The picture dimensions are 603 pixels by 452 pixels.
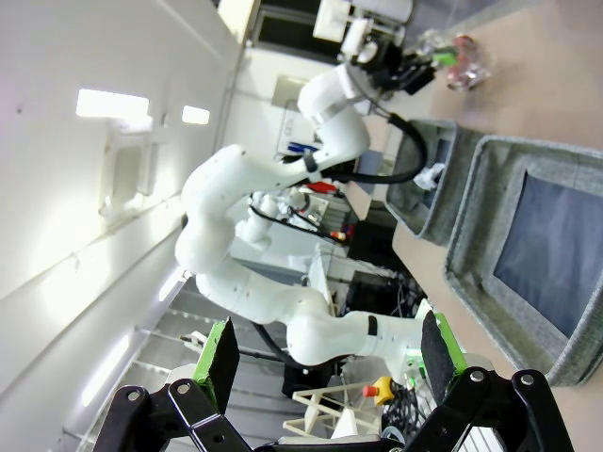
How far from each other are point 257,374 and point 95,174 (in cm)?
300.1

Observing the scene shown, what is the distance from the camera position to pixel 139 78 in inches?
97.77

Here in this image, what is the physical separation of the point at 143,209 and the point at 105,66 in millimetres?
1528

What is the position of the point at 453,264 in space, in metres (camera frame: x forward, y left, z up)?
(0.484, -0.233, -0.044)

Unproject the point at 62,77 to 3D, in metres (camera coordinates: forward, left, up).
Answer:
(1.540, 1.385, 0.924)

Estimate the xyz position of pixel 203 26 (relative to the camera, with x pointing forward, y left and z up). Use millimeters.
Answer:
(3431, 1106, 2431)

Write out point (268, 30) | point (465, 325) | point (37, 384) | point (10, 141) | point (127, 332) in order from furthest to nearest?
point (268, 30) > point (127, 332) > point (37, 384) > point (10, 141) > point (465, 325)

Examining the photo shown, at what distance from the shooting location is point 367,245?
73.46 inches

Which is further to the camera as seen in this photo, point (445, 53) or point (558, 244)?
point (445, 53)

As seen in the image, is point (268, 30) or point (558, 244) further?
point (268, 30)

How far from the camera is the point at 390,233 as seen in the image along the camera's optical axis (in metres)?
1.846

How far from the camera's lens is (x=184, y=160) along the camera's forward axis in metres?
4.028

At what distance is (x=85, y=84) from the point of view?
1.785 m

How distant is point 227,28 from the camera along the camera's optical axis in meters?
4.212

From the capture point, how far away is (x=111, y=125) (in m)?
2.256

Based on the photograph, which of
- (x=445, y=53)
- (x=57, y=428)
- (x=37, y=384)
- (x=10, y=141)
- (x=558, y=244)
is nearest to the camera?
(x=558, y=244)

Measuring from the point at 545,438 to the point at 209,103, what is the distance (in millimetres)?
4886

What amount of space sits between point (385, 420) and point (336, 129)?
84.3cm

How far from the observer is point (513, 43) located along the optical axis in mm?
465

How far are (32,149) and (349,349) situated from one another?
6.125 ft

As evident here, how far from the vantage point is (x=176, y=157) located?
3762mm

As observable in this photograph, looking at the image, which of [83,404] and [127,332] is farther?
[127,332]

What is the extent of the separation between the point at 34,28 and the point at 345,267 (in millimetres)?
2846
